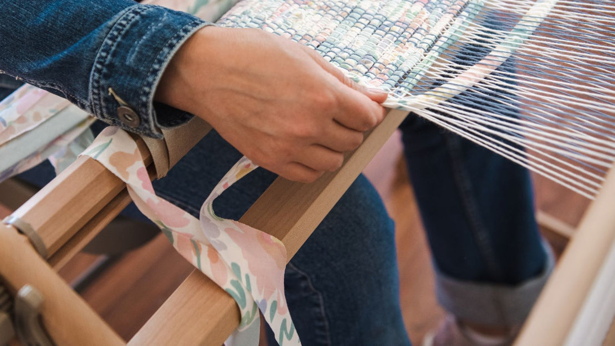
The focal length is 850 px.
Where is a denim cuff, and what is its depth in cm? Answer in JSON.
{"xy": [139, 68], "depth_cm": 69.1}
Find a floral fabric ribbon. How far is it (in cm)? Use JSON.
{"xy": [68, 124], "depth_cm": 82.1}
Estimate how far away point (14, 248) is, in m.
0.60
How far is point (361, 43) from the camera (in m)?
0.78
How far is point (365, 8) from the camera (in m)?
0.82
